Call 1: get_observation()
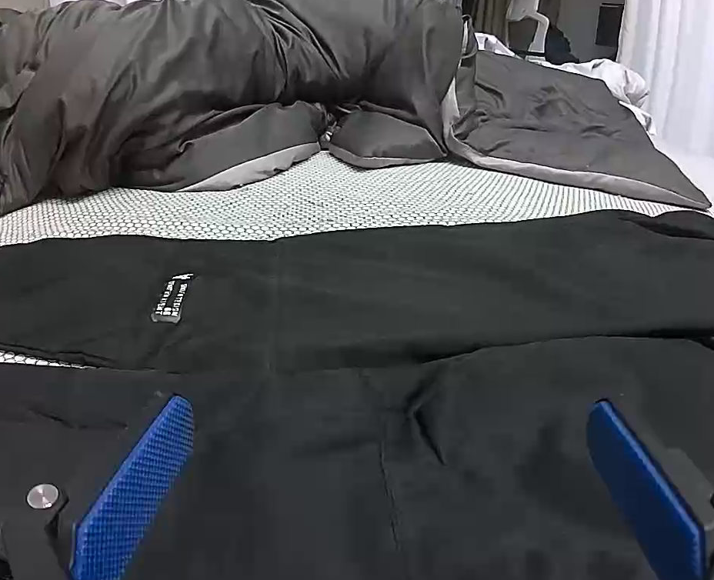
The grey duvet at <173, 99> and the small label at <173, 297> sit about forty-two centimetres from each other.
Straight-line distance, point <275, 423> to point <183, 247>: twenty-six centimetres.
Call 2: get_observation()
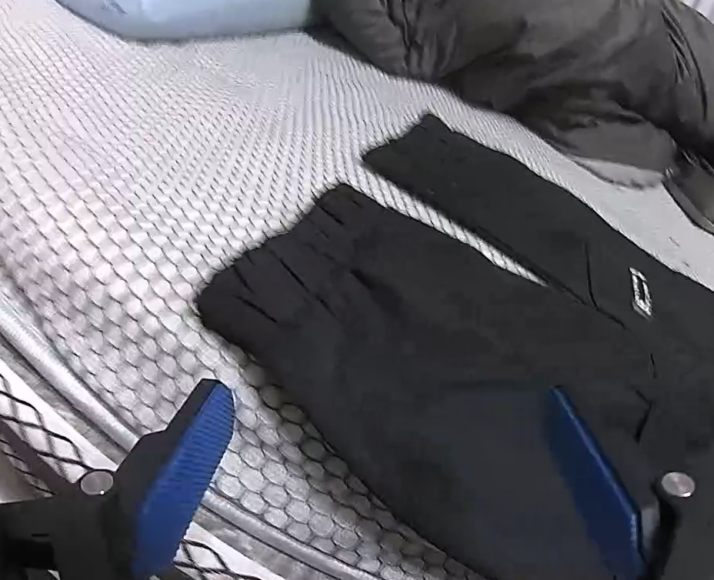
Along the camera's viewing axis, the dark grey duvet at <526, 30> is fifty-seven centimetres out.
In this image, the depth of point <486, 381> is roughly twenty-two centimetres.
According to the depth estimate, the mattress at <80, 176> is twenty-three centimetres from the camera.
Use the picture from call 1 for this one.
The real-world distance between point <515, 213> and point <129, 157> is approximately fifty-nine centimetres.
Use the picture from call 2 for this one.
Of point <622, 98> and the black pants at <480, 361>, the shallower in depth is the black pants at <480, 361>.
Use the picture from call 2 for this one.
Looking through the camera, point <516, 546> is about sixteen centimetres away.
